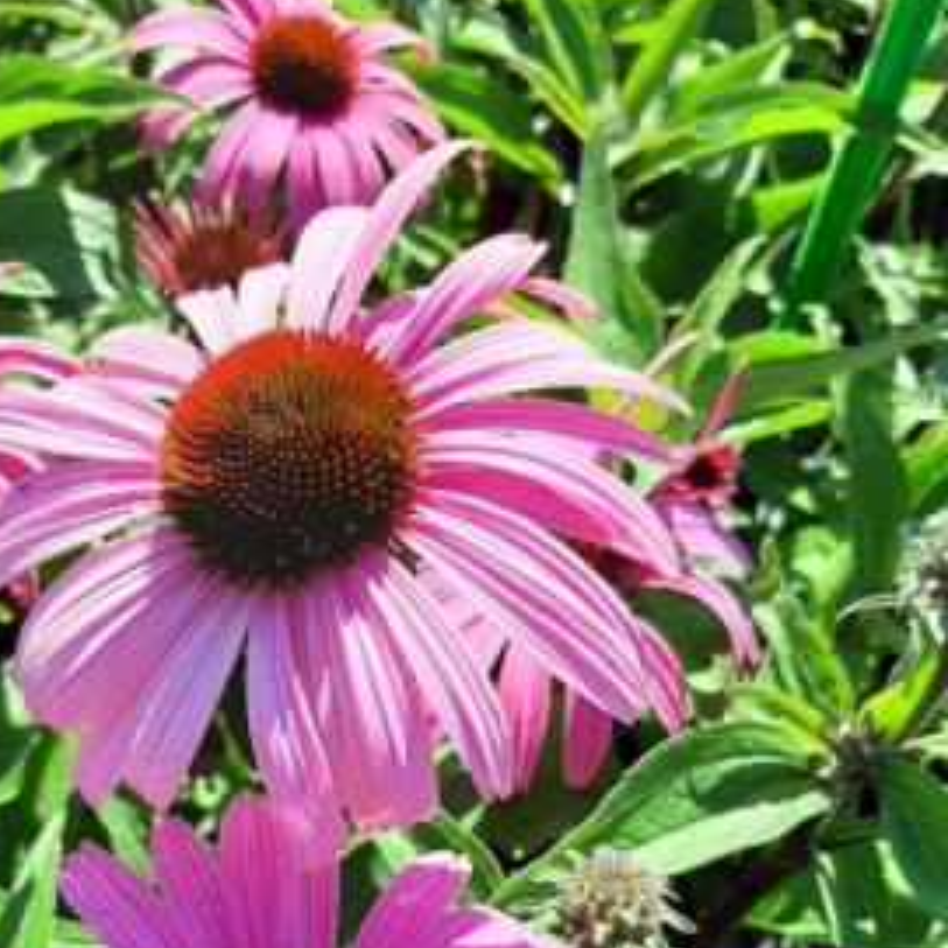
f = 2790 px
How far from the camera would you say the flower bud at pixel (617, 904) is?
39.7 cm
